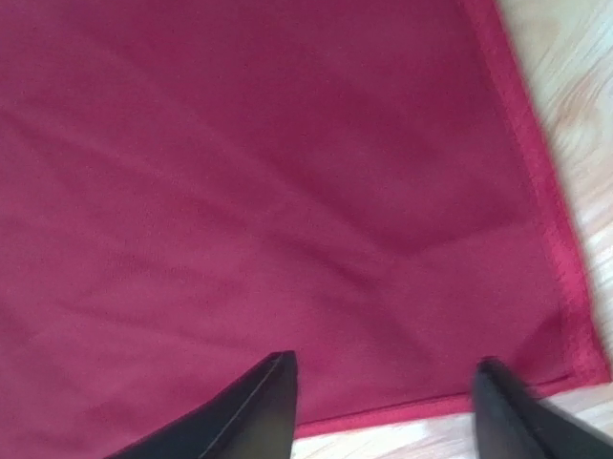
Need to know: does aligning with the cloth seen at [159, 164] require a leftward move of the jaws?
A: Yes
B: No
A
how far do I still have to push forward to be even with the cloth seen at [159, 164]
A: 16 cm
B: 8 cm
B
